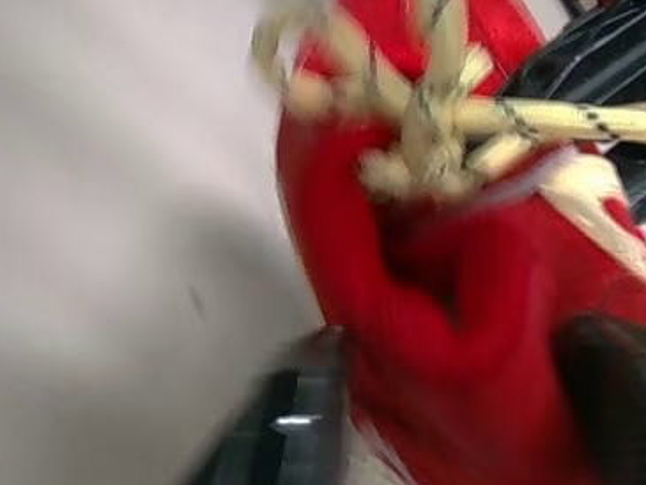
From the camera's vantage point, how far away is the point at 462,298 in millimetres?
96

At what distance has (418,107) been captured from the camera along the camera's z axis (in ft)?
0.337

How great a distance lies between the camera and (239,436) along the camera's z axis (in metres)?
0.071

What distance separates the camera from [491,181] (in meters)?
0.109

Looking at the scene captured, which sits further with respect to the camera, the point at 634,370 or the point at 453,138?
the point at 453,138

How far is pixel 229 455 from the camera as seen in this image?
0.069 metres

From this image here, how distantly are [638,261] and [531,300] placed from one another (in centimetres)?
2.2

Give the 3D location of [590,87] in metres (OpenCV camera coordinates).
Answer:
(0.053, -0.031, 0.132)

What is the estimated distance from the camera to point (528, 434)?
89 millimetres

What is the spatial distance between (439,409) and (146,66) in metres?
0.218

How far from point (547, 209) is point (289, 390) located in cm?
4.8

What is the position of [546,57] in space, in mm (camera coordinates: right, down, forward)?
(46, -39, 139)

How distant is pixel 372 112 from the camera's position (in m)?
0.100

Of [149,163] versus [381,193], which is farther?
[149,163]

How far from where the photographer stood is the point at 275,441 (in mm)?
71

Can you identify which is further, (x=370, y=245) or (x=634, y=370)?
(x=370, y=245)

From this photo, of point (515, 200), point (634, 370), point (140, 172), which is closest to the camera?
point (634, 370)

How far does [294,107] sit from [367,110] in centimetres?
1.1

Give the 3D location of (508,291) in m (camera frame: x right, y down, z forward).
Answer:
(0.026, 0.007, 0.093)

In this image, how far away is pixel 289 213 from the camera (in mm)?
107

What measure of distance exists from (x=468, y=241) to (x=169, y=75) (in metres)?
0.206

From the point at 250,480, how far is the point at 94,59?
0.225m

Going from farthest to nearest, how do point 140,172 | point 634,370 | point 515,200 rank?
point 140,172
point 515,200
point 634,370
